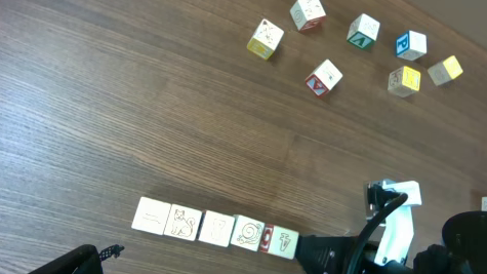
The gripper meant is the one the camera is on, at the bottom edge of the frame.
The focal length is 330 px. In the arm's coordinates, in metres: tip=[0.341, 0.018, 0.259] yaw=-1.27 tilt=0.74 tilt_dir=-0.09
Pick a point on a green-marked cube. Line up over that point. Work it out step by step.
Green-marked cube: pixel (363, 30)
Where the gripper would land: (182, 230)
Error right in the picture ≈ 0.220 m
Error up in the picture ≈ 0.257 m
Picture right, in the arm's axes = (cos(yaw), sin(yaw)) = (cos(-1.27), sin(-1.27)) = (0.296, -0.955)
Picture up, in the arm's axes = (-sin(yaw), cos(yaw)) = (0.955, 0.296)
Move = error right × picture right + error up × picture up = 0.220 × (0.296, -0.955) + 0.257 × (0.955, 0.296) = (0.311, -0.134) m
Target = tip + move = (0.341, 0.018) + (0.311, -0.134) = (0.652, -0.116) m
Distance to move = √(0.311² + (-0.134)²) = 0.339 m
Already lined up (within 0.02 m)? 0.339 ≥ 0.02, so no
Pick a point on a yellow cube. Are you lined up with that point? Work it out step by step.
Yellow cube: pixel (404, 77)
Where the gripper would land: (182, 230)
Error right in the picture ≈ 0.283 m
Error up in the picture ≈ 0.200 m
Picture right, in the arm's axes = (cos(yaw), sin(yaw)) = (cos(-1.27), sin(-1.27)) = (0.296, -0.955)
Picture up, in the arm's axes = (-sin(yaw), cos(yaw)) = (0.955, 0.296)
Move = error right × picture right + error up × picture up = 0.283 × (0.296, -0.955) + 0.200 × (0.955, 0.296) = (0.275, -0.211) m
Target = tip + move = (0.341, 0.018) + (0.275, -0.211) = (0.616, -0.193) m
Distance to move = √(0.275² + (-0.211)²) = 0.347 m
Lined up (within 0.02 m)? 0.347 ≥ 0.02, so no
